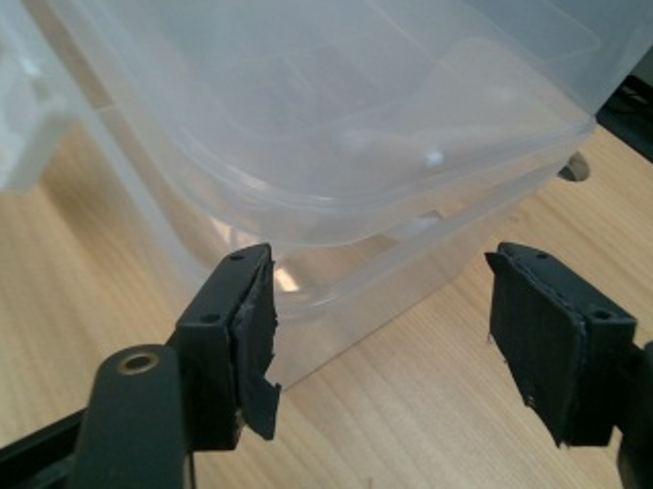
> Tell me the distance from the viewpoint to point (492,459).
About 20.8 centimetres
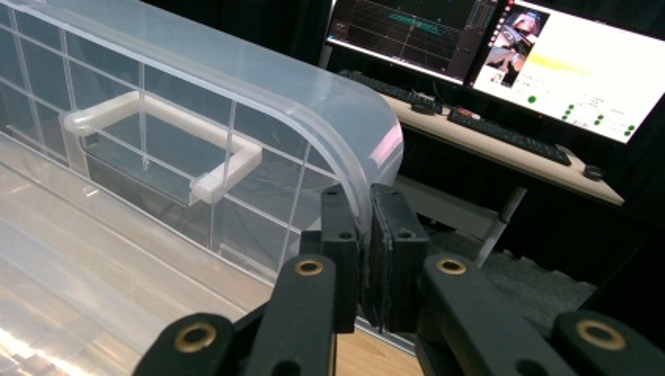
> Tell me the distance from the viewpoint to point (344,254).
About 7.9 centimetres
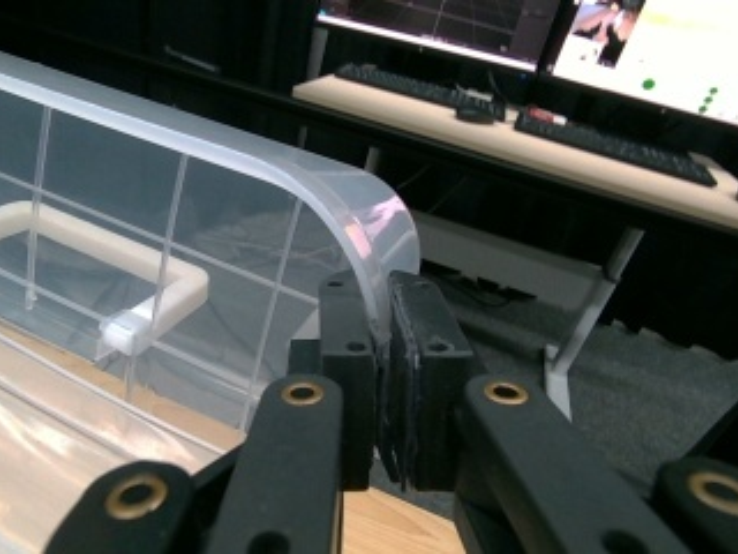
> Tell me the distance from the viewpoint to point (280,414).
About 6.6 centimetres
